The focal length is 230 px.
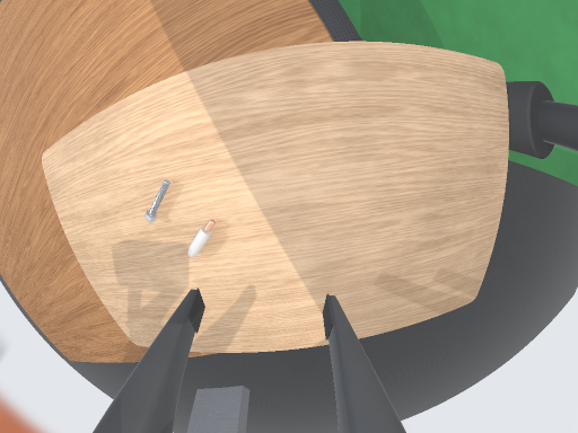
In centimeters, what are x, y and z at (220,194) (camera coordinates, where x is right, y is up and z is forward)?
(-5.2, 1.7, 16.8)

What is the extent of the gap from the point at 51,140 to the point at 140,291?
20.4 centimetres

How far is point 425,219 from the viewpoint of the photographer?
179mm

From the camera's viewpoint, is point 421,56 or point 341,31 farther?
point 341,31

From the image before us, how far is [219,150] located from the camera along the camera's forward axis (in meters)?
0.155

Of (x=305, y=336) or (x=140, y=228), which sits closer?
(x=140, y=228)

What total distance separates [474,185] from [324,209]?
154 millimetres

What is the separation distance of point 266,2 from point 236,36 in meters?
0.036

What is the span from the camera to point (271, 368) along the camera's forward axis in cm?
133.8

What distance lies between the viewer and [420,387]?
67.78 inches

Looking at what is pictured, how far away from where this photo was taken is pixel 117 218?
0.570 ft

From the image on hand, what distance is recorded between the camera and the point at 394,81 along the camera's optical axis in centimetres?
13.5

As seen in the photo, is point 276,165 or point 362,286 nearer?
point 276,165

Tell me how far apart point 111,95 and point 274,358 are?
5.070 feet

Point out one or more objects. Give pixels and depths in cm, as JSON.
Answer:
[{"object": "bolt", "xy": [157, 202], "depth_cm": 16.1}, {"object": "plug", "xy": [201, 238], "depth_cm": 17.1}]

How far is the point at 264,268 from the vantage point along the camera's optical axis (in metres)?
0.195

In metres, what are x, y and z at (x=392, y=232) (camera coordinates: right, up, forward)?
(0.090, -0.014, 0.183)

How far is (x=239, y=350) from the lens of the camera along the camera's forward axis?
0.802 ft
